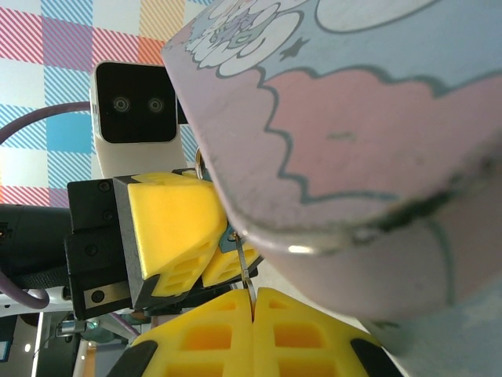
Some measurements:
For alignment with the tin at [353, 118], is a rightward move of the end effector required? True or false? true
From the camera, how far is the padlock at [229, 235]? Roughly is fine. Answer in a sentence. Its depth is about 4 in.
gripper axis vs the padlock at [229, 235]: inside 1.3 in? True or false? true
